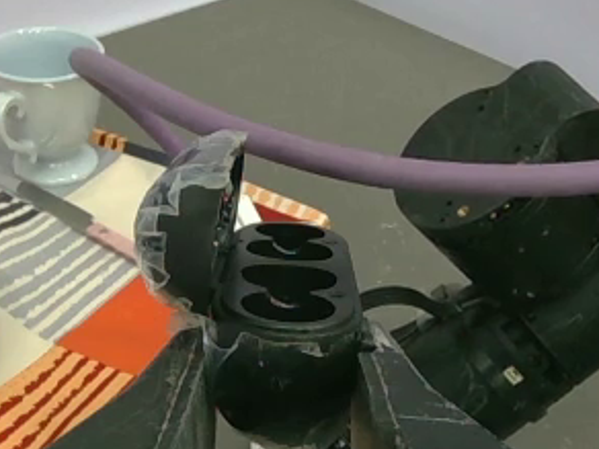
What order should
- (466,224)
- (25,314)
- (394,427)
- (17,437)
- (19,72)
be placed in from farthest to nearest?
(19,72)
(25,314)
(17,437)
(466,224)
(394,427)

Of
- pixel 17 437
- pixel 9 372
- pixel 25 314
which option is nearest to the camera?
pixel 17 437

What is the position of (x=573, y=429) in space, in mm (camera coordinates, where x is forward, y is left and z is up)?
(468, -159, -120)

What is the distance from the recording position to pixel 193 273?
119mm

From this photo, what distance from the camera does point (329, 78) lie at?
0.794 m

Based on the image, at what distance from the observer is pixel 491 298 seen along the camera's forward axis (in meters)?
0.286

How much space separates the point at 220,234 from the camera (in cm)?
12.0

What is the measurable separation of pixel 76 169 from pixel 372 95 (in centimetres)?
30.3

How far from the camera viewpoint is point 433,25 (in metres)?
0.977

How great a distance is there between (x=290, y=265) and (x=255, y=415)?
0.98 inches

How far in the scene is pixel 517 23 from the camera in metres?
0.902

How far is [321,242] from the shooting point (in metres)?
0.141

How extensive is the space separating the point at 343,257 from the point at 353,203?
0.489 meters

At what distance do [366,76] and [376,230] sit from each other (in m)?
0.255

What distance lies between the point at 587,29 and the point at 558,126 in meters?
0.674

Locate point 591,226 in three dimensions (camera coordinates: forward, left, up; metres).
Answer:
(0.267, -0.097, -0.001)

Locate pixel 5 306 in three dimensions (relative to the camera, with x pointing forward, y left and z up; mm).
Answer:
(491, 183, -51)

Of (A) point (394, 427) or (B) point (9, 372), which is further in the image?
(B) point (9, 372)

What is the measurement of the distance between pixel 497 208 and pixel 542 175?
5.7 centimetres

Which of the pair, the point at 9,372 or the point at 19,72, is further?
the point at 19,72

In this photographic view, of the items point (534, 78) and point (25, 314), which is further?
point (25, 314)

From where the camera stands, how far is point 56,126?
568 millimetres

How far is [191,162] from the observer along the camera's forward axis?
12.0cm
